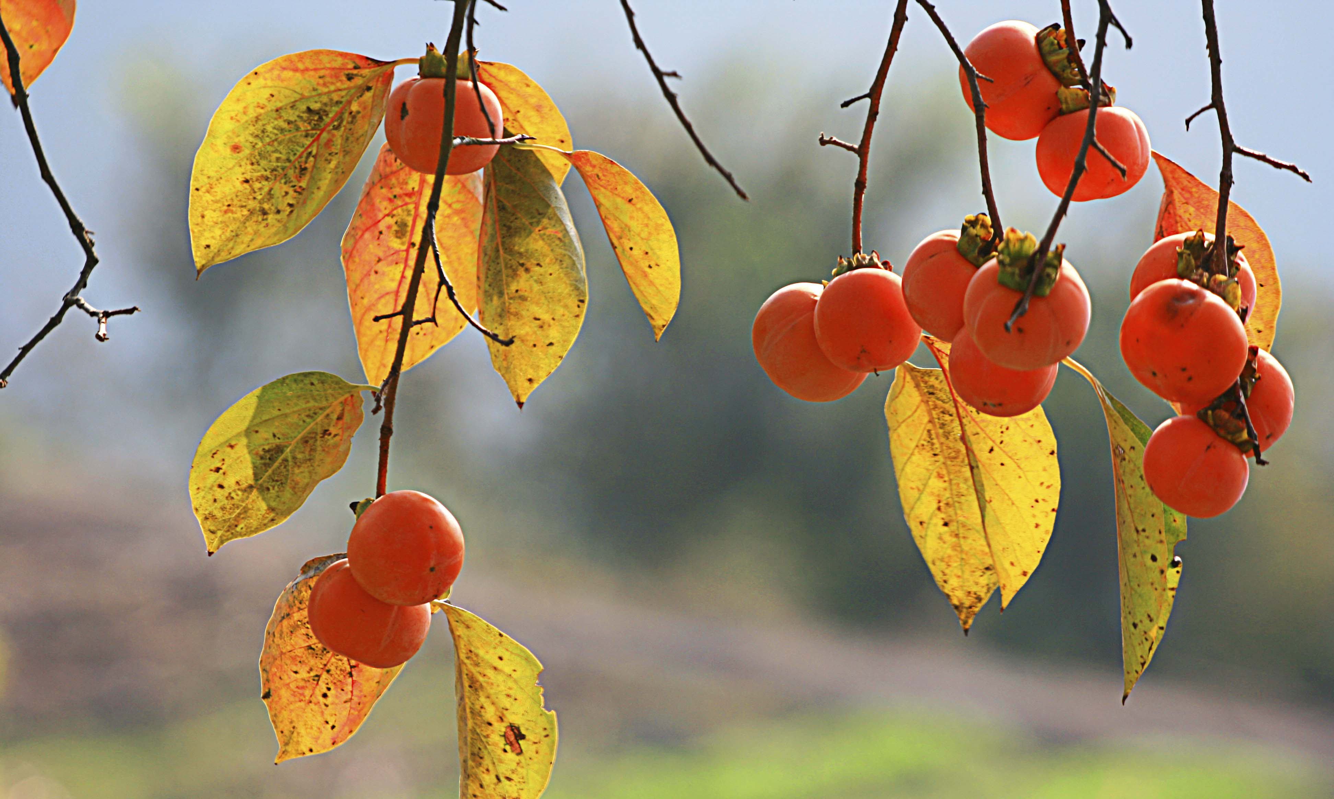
Q1. Wider than 0.032m? I mean the curled dry leaf @ 280,148. (yes/no)
A1. yes

Q2. How far is the curled dry leaf @ 280,148 from where the picture was taken?
A2. about 0.666m

Q3. Is it the yellow leaf @ 1139,539 or the persimmon fruit @ 364,621 that's larger?
A3. the yellow leaf

Q4. What depth would a depth sensor at the camera report for the persimmon fruit @ 364,621?
A4. about 0.619m

Q5. How much does the curled dry leaf @ 280,148 measure along its longest side?
A5. about 0.127m

Q6. What's the distance to the yellow leaf @ 1139,539 from the camera position?
A6. about 0.610m

